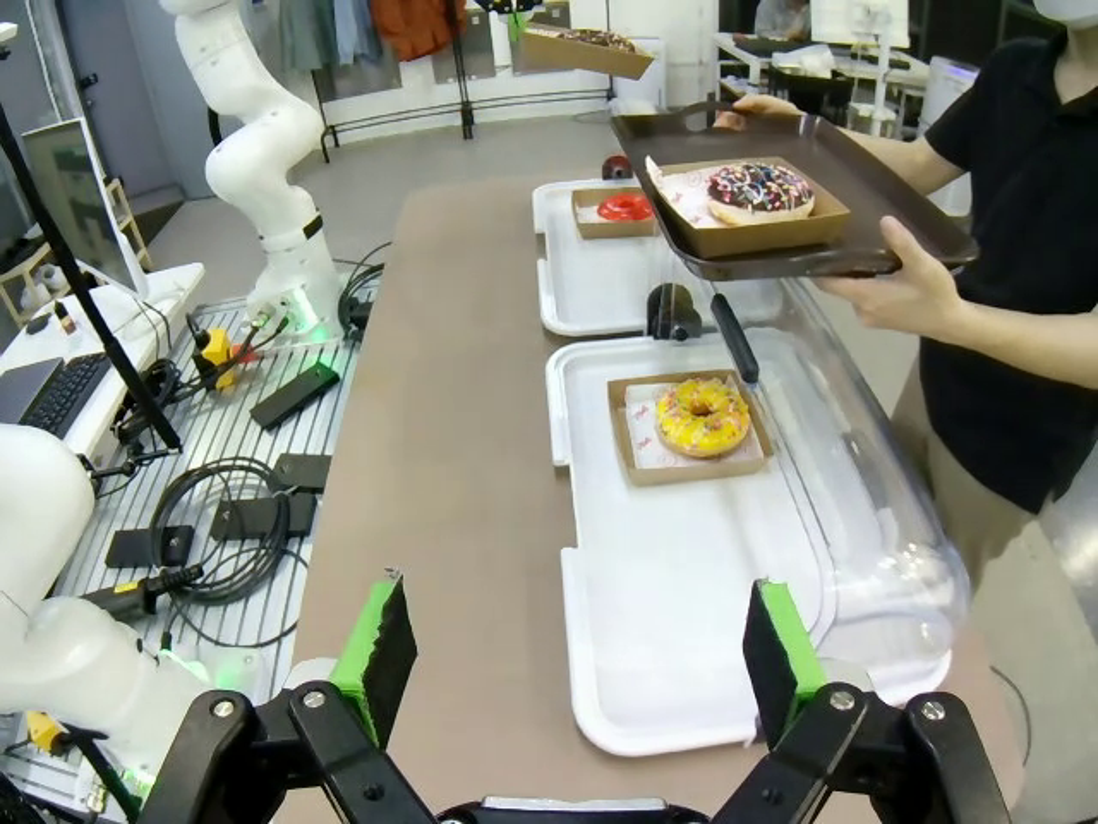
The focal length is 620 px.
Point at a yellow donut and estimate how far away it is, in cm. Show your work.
Pixel: (704, 419)
Edge pixels: (657, 418), (748, 418)
Span in pixels = 748 − 657 = 91 px
True span ≈ 9.2 cm
Distance = focal length × true span / span in pixels = 620 × 9.2 / 91 = 62.7 cm
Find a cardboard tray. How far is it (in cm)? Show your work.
Pixel: (707, 471)
Edge pixels: (614, 435), (762, 418)
Span in pixels = √((762 − 614)² + (435 − 418)²) = 149 px
True span ≈ 15.2 cm
Distance = focal length × true span / span in pixels = 620 × 15.2 / 149 = 63.2 cm
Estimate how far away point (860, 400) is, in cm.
60.6
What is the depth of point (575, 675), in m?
0.434
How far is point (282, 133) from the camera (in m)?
0.840
